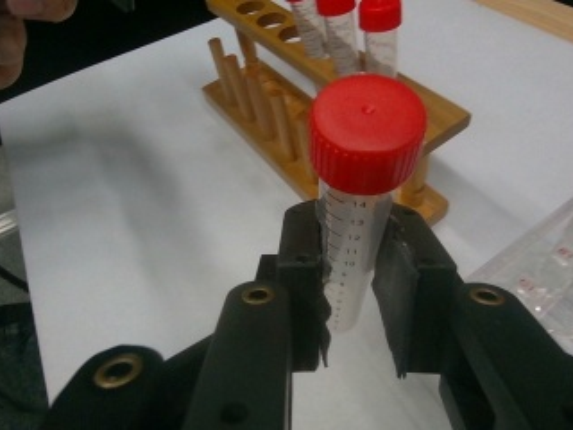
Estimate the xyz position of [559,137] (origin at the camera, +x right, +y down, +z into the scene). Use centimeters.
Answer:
(21.0, -6.0, 28.5)

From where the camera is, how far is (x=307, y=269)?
0.07 metres

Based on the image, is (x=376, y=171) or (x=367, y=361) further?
(x=367, y=361)

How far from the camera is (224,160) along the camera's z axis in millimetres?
328

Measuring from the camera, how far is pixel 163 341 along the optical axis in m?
0.24

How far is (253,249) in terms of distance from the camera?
26.8 centimetres

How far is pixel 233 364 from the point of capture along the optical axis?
55 mm

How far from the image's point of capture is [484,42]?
0.37m

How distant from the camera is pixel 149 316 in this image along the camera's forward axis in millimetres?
249

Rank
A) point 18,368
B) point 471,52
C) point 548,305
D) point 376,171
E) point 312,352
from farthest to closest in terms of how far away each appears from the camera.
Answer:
point 471,52
point 18,368
point 548,305
point 312,352
point 376,171

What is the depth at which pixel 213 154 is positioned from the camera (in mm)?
334

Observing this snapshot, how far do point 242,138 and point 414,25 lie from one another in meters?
0.23

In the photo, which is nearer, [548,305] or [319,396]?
[548,305]

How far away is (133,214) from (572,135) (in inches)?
13.46

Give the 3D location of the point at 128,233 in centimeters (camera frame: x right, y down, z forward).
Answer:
(-11.6, 1.4, 29.4)

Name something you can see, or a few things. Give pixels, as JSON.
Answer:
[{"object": "red-capped clear plastic tube", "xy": [357, 224]}]

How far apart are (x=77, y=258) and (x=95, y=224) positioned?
0.03 meters

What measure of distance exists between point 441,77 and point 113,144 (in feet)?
1.00
